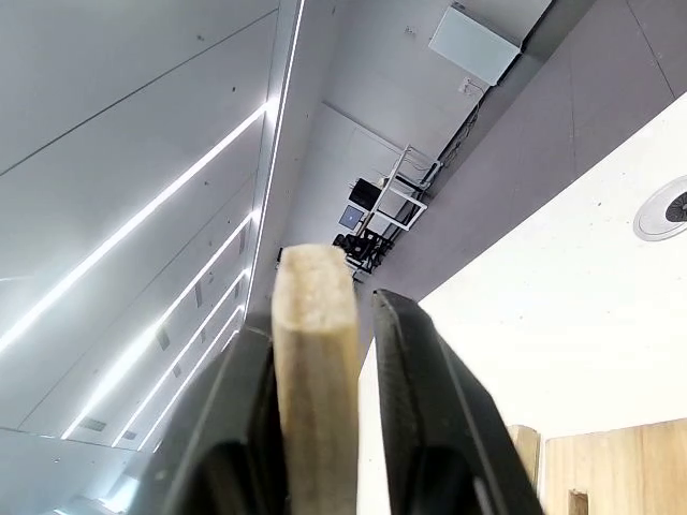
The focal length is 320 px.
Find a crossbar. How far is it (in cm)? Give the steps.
Pixel: (313, 387)
Edges: (276, 379), (357, 379)
Size in pixels = 357 - 276 = 81 px
Real size: about 1.6 cm
Distance from the camera = focal length * real size / size in pixels = 320 * 1.6 / 81 = 6.3 cm
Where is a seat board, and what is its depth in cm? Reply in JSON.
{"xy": [623, 467], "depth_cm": 16.3}
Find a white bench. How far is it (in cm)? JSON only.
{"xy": [558, 323], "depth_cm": 29.3}
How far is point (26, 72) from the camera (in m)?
1.608
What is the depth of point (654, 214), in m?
0.258
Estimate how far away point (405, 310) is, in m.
0.078
